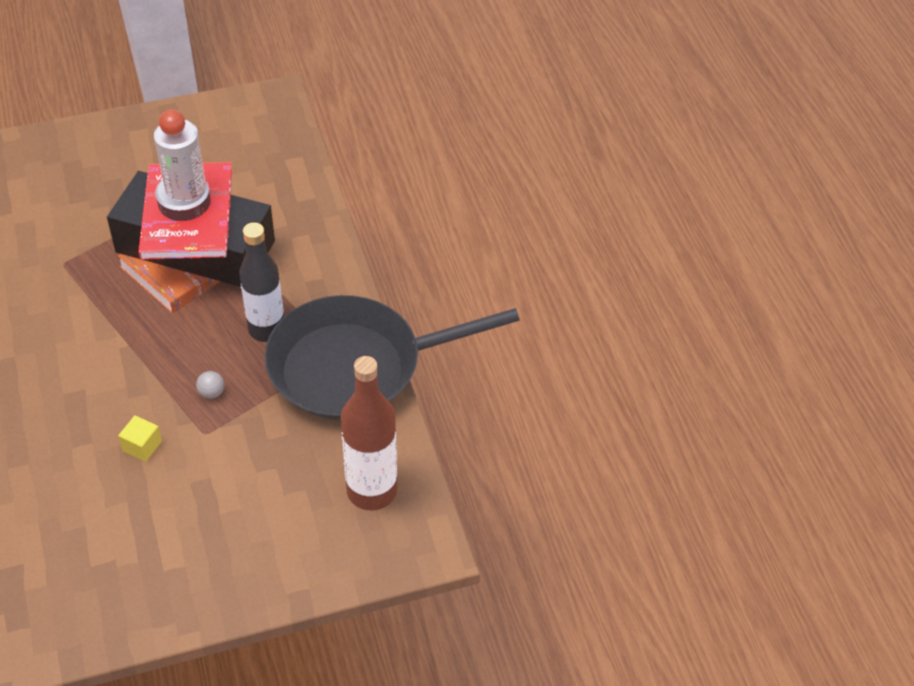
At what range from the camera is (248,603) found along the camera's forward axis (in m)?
1.996

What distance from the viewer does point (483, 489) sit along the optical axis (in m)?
3.035

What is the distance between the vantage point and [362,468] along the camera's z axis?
2010 millimetres

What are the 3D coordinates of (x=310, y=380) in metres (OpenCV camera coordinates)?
(-0.230, 0.059, 2.238)

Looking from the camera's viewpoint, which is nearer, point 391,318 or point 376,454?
point 376,454

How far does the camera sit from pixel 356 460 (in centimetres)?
200.0

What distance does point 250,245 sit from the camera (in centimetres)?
213.4

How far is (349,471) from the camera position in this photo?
2036mm

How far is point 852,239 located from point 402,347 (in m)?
1.662

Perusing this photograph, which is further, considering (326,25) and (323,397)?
(326,25)

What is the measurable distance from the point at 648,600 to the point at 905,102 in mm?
1724

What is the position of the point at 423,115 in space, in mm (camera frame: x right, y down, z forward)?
(-90, -602, 3764)

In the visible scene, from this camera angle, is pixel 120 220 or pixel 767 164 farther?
pixel 767 164

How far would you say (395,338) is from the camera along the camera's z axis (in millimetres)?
2280

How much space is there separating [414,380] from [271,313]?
1000 mm

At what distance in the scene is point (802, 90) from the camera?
12.658 ft

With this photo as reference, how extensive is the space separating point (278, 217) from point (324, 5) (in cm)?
175.0
